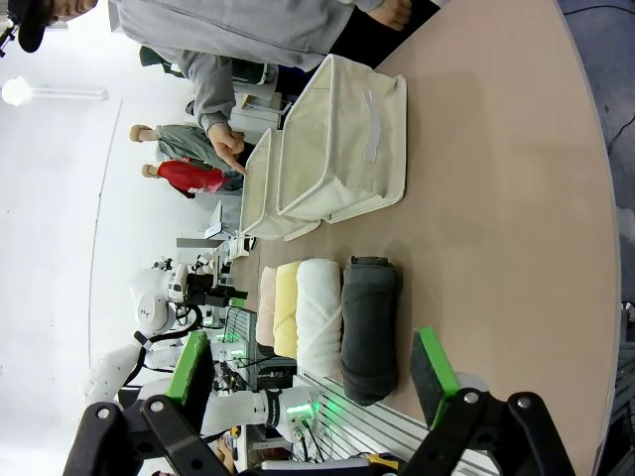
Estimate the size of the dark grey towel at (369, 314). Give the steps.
True size ≈ 21.0 cm
Opposite edges: (369, 258), (369, 404)
Size in the image = 404 - 258 = 146 px
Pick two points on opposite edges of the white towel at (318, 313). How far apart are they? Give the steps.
True size ≈ 21.3 cm
Opposite edges: (318, 259), (318, 375)
Size in the image = 375 - 259 = 116 px
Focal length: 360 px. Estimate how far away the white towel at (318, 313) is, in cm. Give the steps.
Depth = focal length * true size / size in the image = 360 * 21.3 / 116 = 66.1 cm
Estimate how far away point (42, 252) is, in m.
4.298
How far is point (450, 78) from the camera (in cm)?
44.2
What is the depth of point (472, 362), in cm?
36.6
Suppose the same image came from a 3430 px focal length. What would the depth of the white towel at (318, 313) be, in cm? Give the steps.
Depth = focal length * true size / size in the image = 3430 * 21.3 / 116 = 629.8 cm
